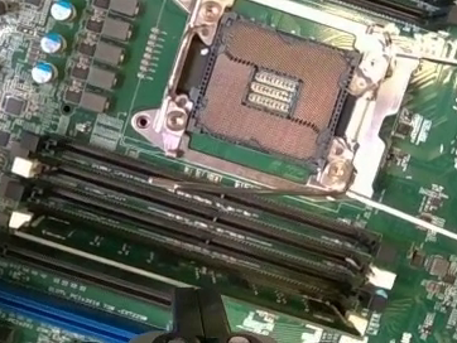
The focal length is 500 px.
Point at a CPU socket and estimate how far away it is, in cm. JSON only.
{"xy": [268, 88], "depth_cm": 20.7}
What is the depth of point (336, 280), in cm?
20.6
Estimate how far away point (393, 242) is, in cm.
19.4
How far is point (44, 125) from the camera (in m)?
0.210
